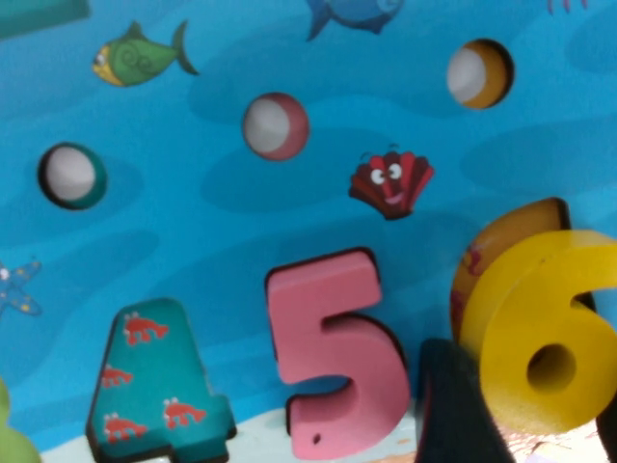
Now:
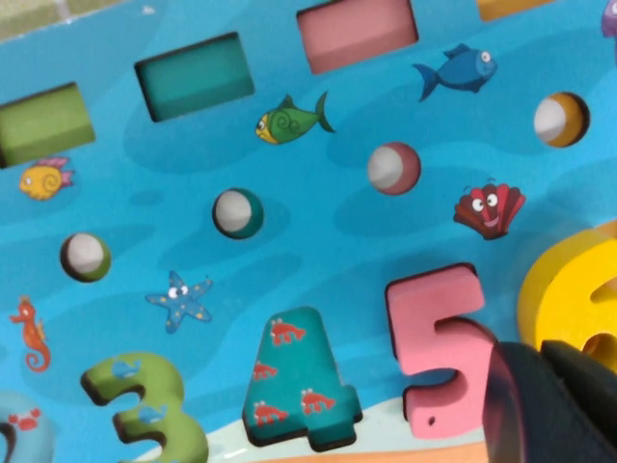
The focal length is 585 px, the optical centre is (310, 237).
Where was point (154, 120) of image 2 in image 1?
out of view
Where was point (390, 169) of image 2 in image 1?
[272, 127]
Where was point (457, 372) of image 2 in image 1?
[349, 380]
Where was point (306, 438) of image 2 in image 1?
[167, 458]
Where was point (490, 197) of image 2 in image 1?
[392, 167]
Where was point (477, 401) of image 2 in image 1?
[370, 416]
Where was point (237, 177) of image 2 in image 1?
[71, 130]
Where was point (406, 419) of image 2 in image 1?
[289, 434]
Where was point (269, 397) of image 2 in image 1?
[123, 409]
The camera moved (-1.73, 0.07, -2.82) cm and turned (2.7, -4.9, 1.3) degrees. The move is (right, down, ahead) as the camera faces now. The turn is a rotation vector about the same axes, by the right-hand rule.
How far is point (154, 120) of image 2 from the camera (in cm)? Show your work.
Same point in image 1: out of view, so can't triangulate
Depth by eye ≈ 14.1 cm
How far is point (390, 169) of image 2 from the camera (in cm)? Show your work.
Same point in image 1: (272, 127)
Lens distortion: small
Without the rotation = (272, 127) rotated by (-2.7, 4.9, -1.3) degrees = (320, 156)
Parallax in x = 320 - 390 = -70 px
Pixels from centre = 320 - 310 = 10 px
Depth = (focal length × move right - pixels from centre × move ahead) / parallax = (585 × (-1.73) - 10 × (-2.82)) / (-70) = (-1012.05 - (-28.2)) / (-70) = -983.85 / (-70) = 14.1 cm
